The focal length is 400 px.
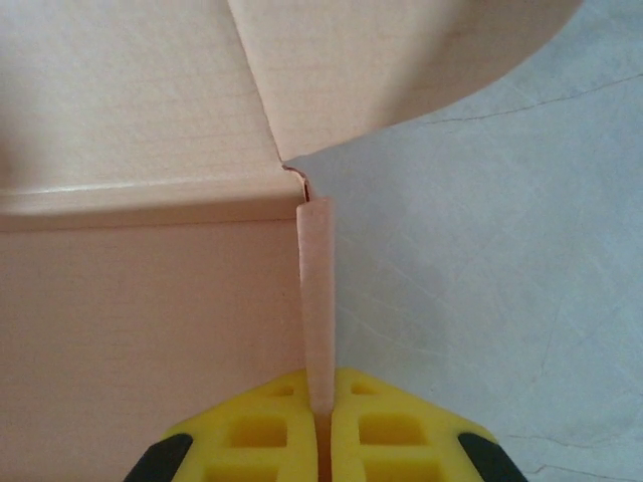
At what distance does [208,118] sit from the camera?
106 mm

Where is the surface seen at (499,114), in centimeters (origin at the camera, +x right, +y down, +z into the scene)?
(4.9, -3.4, 10.5)

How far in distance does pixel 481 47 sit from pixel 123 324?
0.413 ft

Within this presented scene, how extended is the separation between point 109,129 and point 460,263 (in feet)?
0.346

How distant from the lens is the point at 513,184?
10.7 centimetres

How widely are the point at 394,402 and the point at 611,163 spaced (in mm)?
88

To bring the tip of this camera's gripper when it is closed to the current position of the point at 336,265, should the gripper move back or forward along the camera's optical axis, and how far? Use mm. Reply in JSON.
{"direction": "forward", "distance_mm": 21}

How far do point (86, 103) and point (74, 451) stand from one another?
10.4 centimetres

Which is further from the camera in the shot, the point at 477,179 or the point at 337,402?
the point at 477,179

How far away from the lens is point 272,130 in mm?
107

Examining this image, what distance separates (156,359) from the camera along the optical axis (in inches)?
4.58

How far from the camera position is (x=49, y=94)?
0.110m

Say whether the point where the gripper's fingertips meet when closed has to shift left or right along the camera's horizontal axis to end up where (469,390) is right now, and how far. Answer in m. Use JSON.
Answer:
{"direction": "right", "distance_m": 0.043}

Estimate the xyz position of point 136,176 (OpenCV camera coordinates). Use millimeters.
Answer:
(-51, -19, 112)

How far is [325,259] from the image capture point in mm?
71

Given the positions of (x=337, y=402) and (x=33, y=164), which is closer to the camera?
(x=337, y=402)

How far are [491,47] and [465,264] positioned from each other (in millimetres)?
57

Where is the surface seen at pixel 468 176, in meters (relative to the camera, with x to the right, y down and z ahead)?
(0.042, -0.018, 0.108)

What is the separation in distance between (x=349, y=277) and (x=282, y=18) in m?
0.071

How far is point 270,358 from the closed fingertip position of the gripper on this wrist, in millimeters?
25

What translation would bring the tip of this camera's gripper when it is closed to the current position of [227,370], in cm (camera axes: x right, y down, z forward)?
(-2.7, 0.2, 2.2)

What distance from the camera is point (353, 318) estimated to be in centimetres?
11.5

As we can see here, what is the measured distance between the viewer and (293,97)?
105mm

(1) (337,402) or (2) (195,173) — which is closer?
(1) (337,402)

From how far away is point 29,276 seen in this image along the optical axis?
0.120 metres
